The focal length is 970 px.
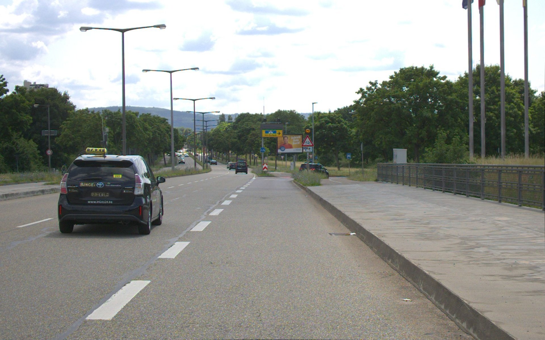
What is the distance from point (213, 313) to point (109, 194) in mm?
8833

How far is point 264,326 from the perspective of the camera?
8.60 m

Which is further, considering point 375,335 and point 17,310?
point 17,310

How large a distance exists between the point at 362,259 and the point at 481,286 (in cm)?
478

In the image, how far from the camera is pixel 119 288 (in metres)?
11.0

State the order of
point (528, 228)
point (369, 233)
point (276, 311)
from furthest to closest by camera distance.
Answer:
point (369, 233) > point (528, 228) > point (276, 311)

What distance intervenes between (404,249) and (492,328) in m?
5.86

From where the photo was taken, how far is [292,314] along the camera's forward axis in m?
9.28

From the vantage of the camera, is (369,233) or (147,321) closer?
(147,321)

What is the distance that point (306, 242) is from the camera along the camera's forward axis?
55.5 ft

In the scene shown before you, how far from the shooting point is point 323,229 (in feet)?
65.5

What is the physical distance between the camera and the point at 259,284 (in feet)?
37.2

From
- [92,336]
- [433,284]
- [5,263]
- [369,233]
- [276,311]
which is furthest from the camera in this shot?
[369,233]

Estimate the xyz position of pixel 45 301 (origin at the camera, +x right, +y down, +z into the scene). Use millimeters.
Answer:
(-2263, 1349, 9762)

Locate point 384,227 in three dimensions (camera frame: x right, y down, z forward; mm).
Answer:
(2104, 1112, 17959)

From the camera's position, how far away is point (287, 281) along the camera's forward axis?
38.3ft

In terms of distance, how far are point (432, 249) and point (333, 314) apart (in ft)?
14.8

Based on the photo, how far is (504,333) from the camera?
7.49 m

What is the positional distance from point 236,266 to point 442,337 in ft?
18.1

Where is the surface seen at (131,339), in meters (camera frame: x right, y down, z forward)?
(-1.14, 1.42, 7.99)

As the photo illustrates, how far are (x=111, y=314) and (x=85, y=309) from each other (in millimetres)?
410

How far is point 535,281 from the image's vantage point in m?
10.0

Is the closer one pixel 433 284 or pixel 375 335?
pixel 375 335
